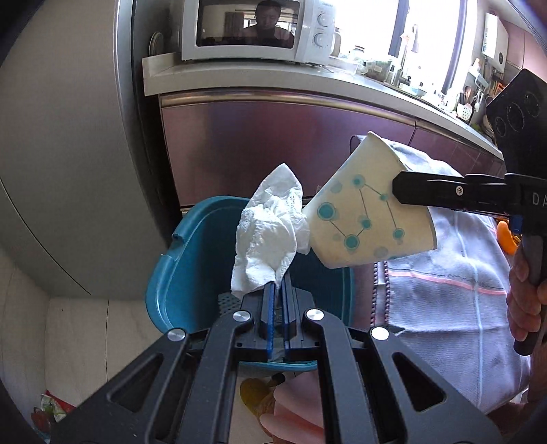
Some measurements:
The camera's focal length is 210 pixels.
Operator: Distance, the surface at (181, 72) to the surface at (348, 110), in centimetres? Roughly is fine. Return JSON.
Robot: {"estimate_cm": 40}
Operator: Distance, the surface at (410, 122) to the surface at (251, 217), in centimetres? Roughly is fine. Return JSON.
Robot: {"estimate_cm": 66}
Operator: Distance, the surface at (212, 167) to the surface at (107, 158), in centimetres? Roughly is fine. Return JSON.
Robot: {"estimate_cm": 27}
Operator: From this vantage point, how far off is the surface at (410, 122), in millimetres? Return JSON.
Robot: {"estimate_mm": 513}
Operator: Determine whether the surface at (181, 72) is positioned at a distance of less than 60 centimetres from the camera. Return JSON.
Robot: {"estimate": true}
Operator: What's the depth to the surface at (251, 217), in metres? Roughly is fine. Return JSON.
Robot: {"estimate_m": 0.14}
